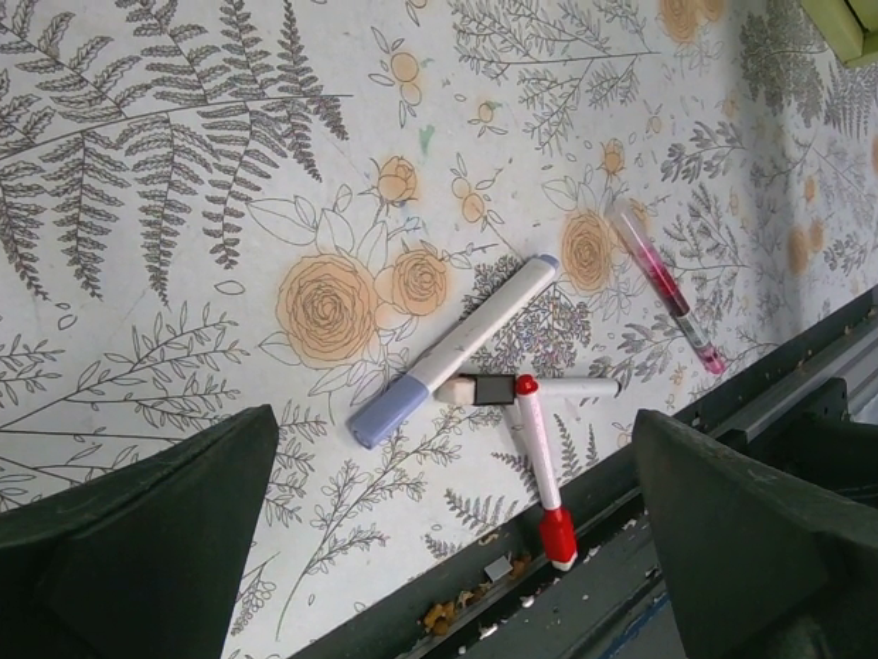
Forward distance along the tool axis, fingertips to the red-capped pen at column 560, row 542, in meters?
Around 0.035 m.

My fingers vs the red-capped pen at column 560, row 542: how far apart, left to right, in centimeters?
Right by 5.0 cm.

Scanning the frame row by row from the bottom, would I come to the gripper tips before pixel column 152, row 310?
Yes.

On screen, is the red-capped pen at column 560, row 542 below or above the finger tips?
Below.

